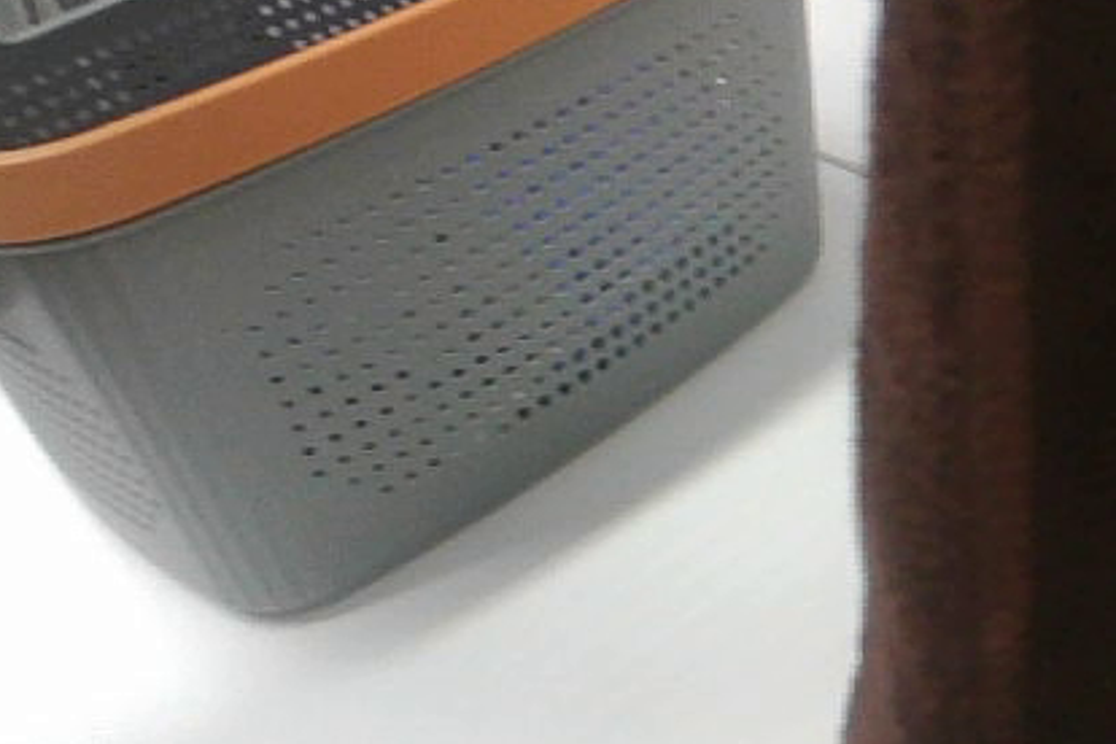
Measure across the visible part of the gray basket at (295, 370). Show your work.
Actual size ≈ 26.1 cm
Edge pixels: (26, 419), (813, 187)
Apparent size = √((813 − 26)² + (419 − 187)²) = 820 px
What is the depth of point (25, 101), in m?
0.49
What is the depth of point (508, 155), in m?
0.38
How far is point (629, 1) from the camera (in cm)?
37.8
